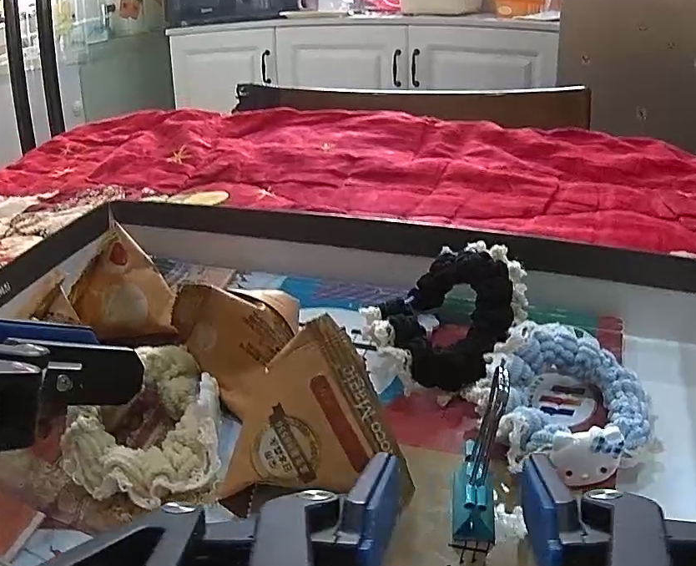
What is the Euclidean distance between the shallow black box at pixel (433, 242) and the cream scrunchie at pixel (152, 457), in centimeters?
approximately 15.1 centimeters

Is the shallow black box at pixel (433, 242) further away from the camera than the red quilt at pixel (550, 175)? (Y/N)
N

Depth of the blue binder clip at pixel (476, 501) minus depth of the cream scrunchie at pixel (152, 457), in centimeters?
approximately -2.4 centimeters

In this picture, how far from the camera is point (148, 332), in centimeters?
approximately 25.4 centimeters

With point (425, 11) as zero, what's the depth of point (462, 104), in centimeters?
approximately -100.6 centimeters

